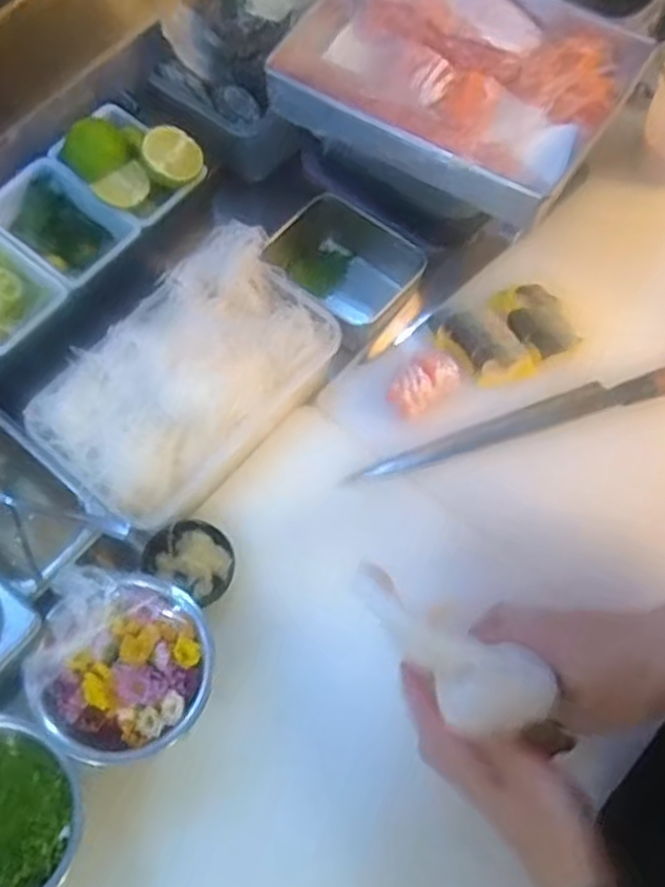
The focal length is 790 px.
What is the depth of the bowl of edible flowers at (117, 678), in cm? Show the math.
Endpoints: (102, 569), (102, 766)
Physical size: about 15.1 cm
Size in the image = 766 - 569 = 197 px
Depth = focal length * physical size / size in the image = 790 * 15.1 / 197 = 60.6 cm
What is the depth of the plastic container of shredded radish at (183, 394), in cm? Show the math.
Endpoints: (80, 487), (290, 281)
Physical size: about 25.2 cm
Size in the image = sqrt((290 - 80)^2 + (487 - 281)^2) = 294 px
Depth = focal length * physical size / size in the image = 790 * 25.2 / 294 = 67.7 cm
